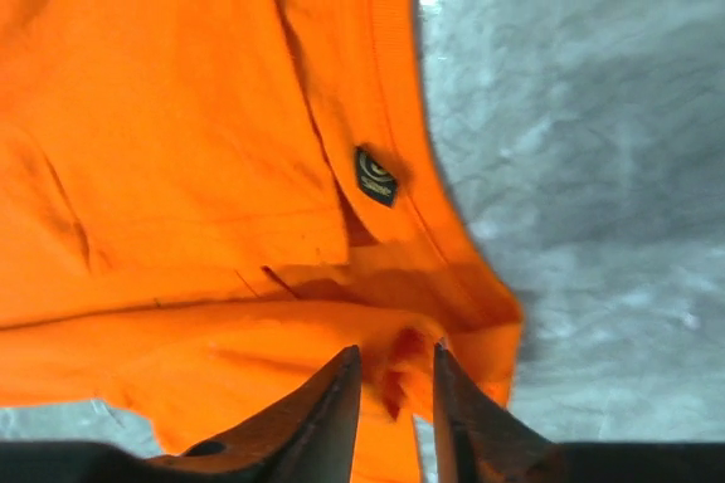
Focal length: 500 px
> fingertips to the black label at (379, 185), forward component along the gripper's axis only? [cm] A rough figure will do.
~5 centimetres
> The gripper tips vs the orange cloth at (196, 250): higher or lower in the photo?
lower
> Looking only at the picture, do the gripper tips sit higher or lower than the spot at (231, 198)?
lower
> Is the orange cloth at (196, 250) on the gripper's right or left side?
left
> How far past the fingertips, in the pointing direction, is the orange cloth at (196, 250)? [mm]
~64 millimetres
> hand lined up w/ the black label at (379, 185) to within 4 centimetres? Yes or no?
yes
